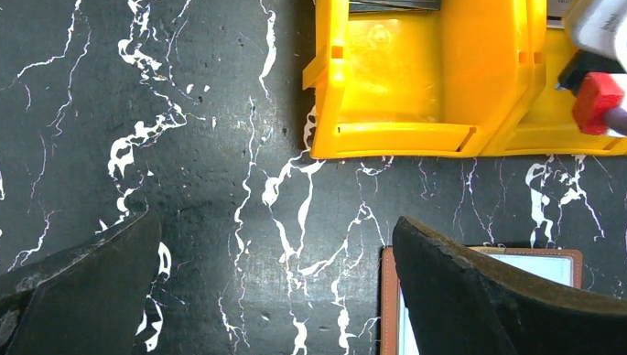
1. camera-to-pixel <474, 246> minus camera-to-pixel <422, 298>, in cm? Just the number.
20.1
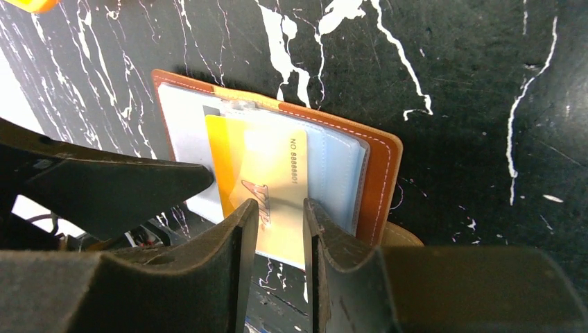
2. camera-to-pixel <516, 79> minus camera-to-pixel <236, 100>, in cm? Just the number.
-6.6
